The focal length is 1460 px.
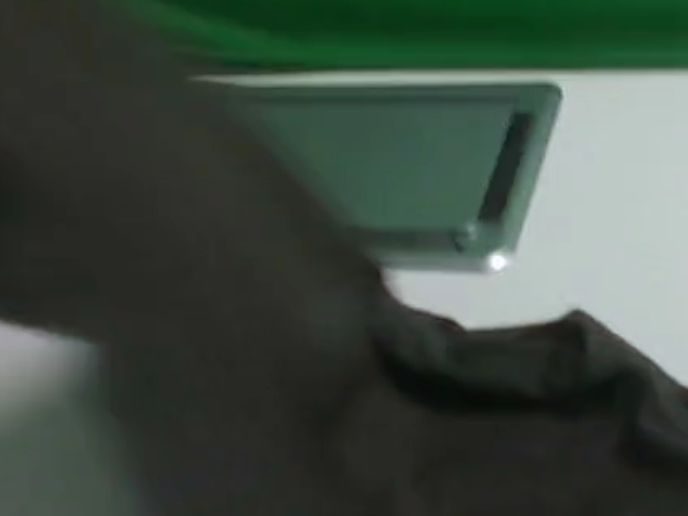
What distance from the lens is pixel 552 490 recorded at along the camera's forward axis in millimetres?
528

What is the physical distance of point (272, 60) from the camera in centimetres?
78.1

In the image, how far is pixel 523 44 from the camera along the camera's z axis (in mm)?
712

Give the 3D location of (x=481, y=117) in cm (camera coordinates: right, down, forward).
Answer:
(6.6, -6.8, 70.6)

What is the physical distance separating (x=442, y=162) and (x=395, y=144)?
3.1 cm

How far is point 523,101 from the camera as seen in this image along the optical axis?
2.305ft

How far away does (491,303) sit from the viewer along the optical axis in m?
0.63

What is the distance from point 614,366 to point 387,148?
0.21 m

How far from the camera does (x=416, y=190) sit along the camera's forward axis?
0.69m

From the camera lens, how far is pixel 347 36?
2.463 feet

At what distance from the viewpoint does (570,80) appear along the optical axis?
0.71 meters

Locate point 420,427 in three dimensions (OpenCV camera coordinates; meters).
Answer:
(0.029, 0.065, 0.560)

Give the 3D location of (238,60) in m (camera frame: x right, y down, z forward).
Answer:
(-0.054, -0.103, 0.790)

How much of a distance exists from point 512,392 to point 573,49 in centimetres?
21.8

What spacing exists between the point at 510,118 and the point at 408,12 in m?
0.07

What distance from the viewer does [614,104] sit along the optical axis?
68.6 centimetres
